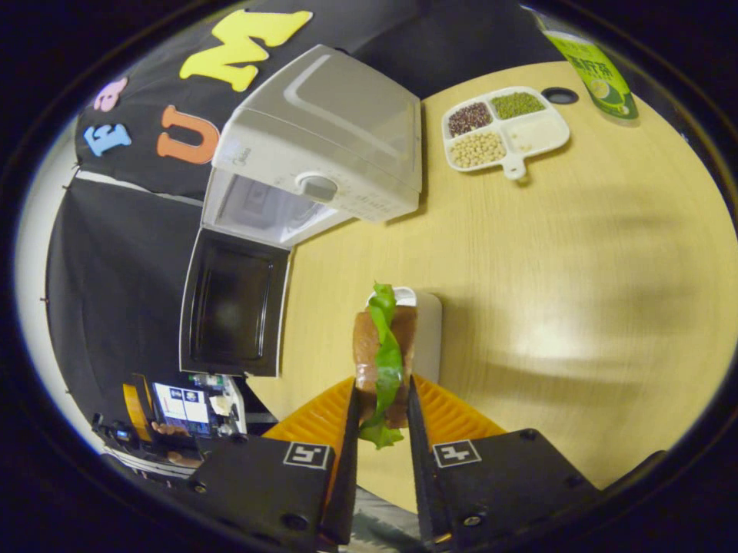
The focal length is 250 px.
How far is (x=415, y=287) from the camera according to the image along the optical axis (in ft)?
0.942

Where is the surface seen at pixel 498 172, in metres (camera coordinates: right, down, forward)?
(0.145, -0.135, 0.226)

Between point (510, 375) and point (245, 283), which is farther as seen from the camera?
point (245, 283)

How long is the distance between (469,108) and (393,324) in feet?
1.222

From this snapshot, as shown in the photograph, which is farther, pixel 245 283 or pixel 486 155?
pixel 245 283

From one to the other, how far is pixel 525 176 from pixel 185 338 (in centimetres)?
67.4

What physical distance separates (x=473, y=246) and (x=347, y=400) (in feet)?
0.678

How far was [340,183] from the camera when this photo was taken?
234 millimetres

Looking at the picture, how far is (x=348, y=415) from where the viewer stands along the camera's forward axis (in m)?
0.095

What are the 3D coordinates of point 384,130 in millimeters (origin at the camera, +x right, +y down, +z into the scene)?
(19, -214, 263)

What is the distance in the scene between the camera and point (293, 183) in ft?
0.769

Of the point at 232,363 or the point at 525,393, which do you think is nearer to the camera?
the point at 525,393

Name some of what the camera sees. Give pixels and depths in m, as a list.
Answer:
- sandwich [383,357]: 0.127 m

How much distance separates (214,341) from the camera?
0.464 metres

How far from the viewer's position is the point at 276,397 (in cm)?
55.5

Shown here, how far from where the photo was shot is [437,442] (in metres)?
0.070

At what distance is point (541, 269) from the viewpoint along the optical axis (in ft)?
0.586

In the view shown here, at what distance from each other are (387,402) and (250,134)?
24.3 cm
